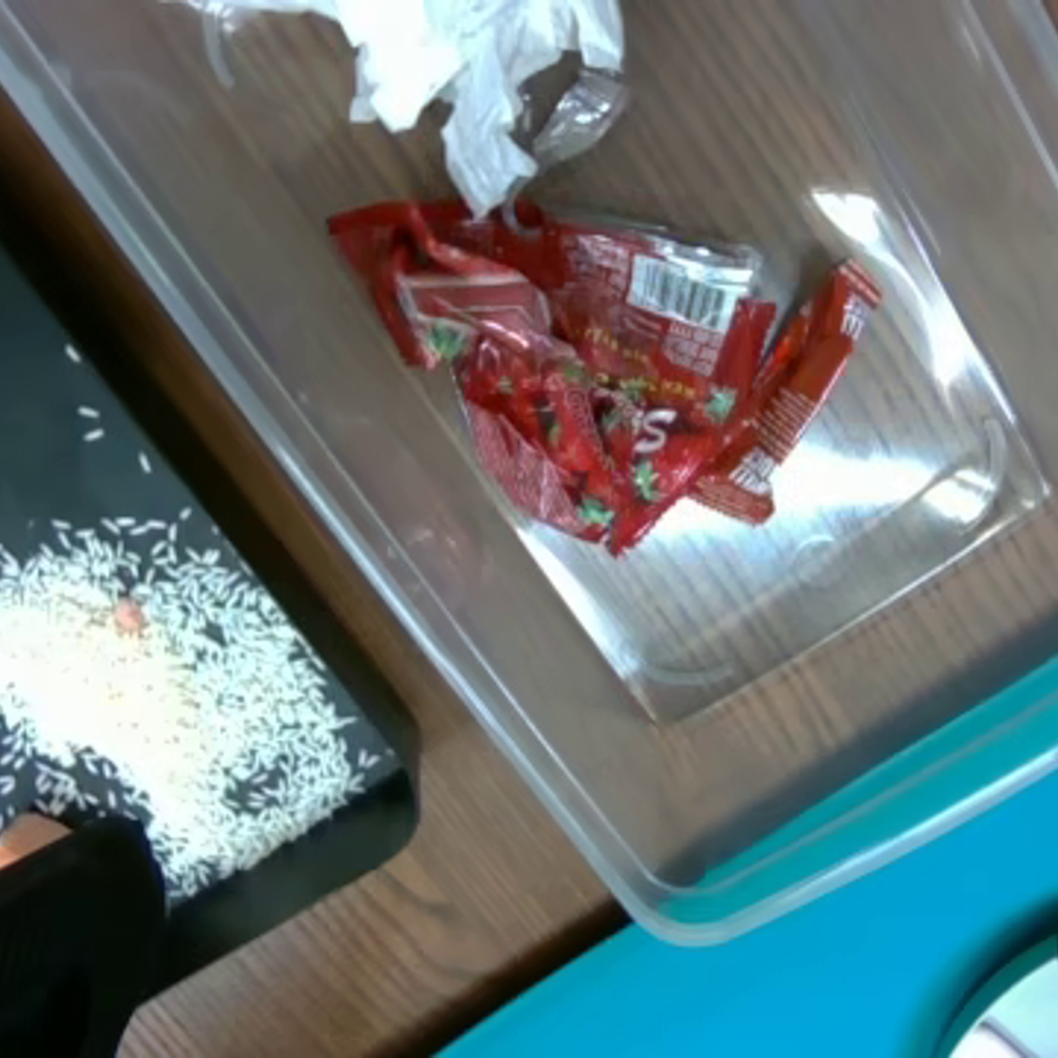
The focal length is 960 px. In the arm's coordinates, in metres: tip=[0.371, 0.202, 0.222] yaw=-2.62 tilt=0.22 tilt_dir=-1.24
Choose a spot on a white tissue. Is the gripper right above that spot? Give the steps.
White tissue: pixel (445, 48)
Going straight down, the gripper lands at: (583, 484)
Error right in the picture ≈ -0.035 m
Error up in the picture ≈ 0.116 m
Picture right, in the arm's axes = (cos(yaw), sin(yaw)) = (cos(-2.62), sin(-2.62)) = (-0.867, -0.498)
Picture up, in the arm's axes = (-sin(yaw), cos(yaw)) = (0.498, -0.867)
Move = error right * picture right + error up * picture up = -0.035 * (-0.867, -0.498) + 0.116 * (0.498, -0.867) = (0.088, -0.083) m
Target = tip + move = (0.371, 0.202) + (0.088, -0.083) = (0.459, 0.119) m
Distance to move = sqrt(0.088^2 + (-0.083)^2) = 0.121 m
Lined up (within 0.02 m)? 0.121 >= 0.02, so no
